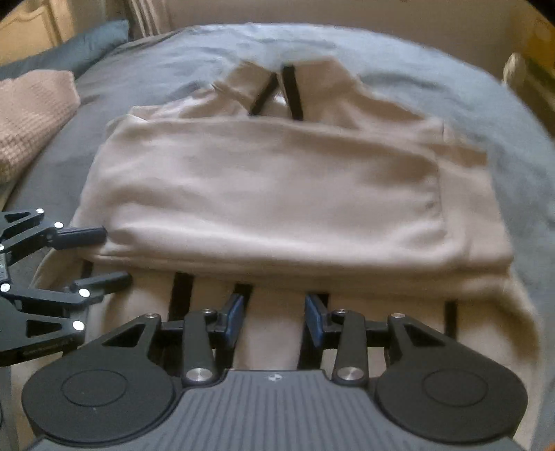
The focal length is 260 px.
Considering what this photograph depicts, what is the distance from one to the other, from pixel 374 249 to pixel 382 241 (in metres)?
0.01

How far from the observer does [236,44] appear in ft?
1.61

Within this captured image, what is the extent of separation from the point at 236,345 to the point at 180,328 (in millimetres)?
90

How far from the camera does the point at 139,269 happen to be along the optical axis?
0.20 meters

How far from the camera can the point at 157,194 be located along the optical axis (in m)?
0.22

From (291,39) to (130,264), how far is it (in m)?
0.62

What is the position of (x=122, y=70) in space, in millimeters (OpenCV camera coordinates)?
(-405, -442, 488)

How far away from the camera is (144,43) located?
0.64 meters

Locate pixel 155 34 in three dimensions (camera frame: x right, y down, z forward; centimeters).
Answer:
(-73.5, -125.5, 109.1)

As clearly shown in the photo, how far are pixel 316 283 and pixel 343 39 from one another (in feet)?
2.11

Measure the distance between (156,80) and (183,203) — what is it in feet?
1.19

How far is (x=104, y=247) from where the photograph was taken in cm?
19.6

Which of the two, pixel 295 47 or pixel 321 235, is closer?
pixel 321 235

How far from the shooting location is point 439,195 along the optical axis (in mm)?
207

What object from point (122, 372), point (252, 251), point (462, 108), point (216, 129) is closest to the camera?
point (122, 372)

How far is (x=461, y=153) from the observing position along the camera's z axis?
23.3 centimetres

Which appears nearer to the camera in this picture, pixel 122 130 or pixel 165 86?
pixel 122 130

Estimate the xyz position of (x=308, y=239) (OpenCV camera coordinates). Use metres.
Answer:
(0.025, 0.001, 0.196)

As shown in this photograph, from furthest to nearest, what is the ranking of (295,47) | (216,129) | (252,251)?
(295,47), (216,129), (252,251)

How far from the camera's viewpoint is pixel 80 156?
0.29 meters

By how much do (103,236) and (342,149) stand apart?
0.24m

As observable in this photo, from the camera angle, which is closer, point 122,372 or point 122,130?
point 122,372

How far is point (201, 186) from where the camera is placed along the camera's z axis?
0.23 m
